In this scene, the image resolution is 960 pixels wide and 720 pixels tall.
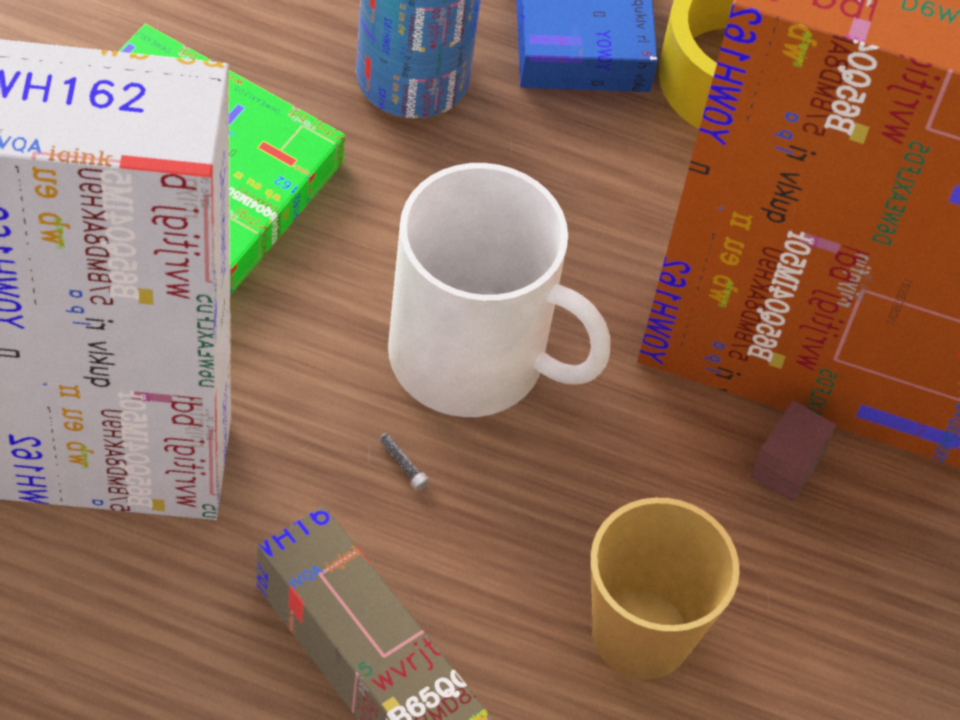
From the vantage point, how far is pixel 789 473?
3.964 feet

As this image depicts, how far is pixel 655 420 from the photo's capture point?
124.5cm

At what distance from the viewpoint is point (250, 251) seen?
125.7cm

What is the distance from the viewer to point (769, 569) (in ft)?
3.946

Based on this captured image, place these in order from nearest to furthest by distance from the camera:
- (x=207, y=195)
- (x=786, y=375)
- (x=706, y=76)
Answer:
(x=207, y=195), (x=786, y=375), (x=706, y=76)

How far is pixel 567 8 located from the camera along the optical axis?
1354 millimetres

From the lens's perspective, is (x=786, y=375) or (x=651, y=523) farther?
(x=786, y=375)

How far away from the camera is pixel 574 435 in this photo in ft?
4.054

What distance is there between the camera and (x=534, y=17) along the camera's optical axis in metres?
1.349

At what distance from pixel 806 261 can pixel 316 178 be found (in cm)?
29.4

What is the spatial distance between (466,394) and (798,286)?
0.182m

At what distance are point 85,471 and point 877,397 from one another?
40.6 cm

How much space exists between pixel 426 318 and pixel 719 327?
156 mm

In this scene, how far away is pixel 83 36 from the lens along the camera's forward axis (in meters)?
1.350

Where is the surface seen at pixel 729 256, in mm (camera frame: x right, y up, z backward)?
(123, 51, -1162)

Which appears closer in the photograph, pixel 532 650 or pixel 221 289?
pixel 221 289

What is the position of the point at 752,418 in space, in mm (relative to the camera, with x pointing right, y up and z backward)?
(145, -31, -1251)

